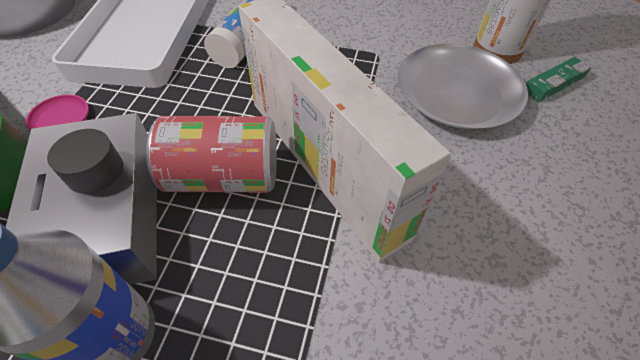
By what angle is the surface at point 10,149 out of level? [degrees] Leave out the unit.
90
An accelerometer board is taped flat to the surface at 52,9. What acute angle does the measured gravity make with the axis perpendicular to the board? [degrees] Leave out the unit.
66
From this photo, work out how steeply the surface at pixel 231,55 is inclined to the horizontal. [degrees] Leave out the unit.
89
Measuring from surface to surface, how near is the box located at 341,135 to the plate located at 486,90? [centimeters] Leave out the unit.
10.5
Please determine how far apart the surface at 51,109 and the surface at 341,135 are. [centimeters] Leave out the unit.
37.6
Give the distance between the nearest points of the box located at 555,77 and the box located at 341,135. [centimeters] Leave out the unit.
25.9
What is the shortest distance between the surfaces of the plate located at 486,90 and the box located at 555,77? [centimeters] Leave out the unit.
1.0
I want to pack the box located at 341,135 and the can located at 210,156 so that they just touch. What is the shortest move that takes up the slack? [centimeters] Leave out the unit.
1.3
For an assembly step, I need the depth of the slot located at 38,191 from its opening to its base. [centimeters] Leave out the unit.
1.0
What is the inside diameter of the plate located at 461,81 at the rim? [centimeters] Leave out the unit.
15.4
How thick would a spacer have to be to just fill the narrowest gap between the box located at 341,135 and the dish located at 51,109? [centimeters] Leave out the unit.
19.2
